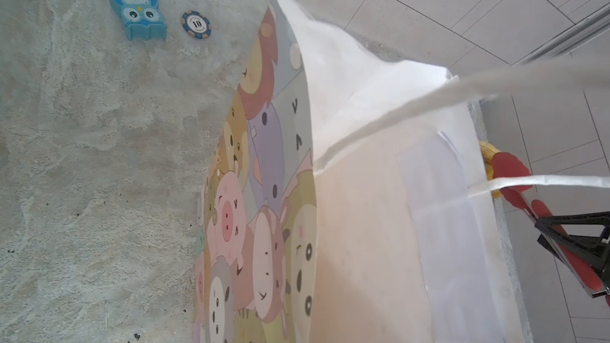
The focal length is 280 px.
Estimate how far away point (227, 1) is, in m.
0.43
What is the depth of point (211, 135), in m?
0.37
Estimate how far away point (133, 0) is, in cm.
34.3
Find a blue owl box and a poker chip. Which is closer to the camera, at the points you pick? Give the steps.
Blue owl box: pixel (136, 8), depth ≈ 34.1 cm
Poker chip: pixel (196, 25), depth ≈ 39.2 cm
Depths: 34.1 < 39.2
Closer to the camera: blue owl box
